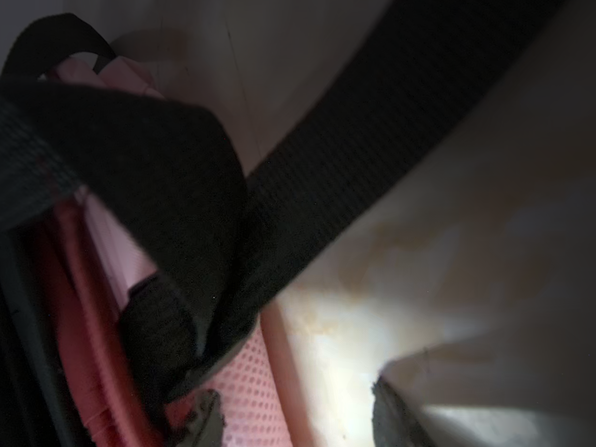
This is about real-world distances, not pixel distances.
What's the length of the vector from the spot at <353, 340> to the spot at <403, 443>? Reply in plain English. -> The spot at <353, 340> and the spot at <403, 443> are 0.029 m apart.
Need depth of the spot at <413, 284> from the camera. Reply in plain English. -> The estimated depth of the spot at <413, 284> from the camera is 0.079 m.
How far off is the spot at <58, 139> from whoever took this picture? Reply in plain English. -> The distance between the lens and the spot at <58, 139> is 0.057 m.
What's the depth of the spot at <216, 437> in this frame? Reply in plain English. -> The spot at <216, 437> sits 0.083 m from the camera.
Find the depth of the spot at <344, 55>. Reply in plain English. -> The camera depth at the spot at <344, 55> is 0.080 m.
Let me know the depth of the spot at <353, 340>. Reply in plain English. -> The distance from the camera to the spot at <353, 340> comes out to 0.100 m.
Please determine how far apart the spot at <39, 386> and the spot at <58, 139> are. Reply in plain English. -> Between the spot at <39, 386> and the spot at <58, 139>, the distance is 0.101 m.
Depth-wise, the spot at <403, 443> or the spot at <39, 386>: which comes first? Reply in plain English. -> Comparing how far the spot at <403, 443> and the spot at <39, 386> are from the camera, the nearer is the spot at <403, 443>.
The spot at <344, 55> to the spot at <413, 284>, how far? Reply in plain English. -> The vector from the spot at <344, 55> to the spot at <413, 284> has a length of 0.056 m.
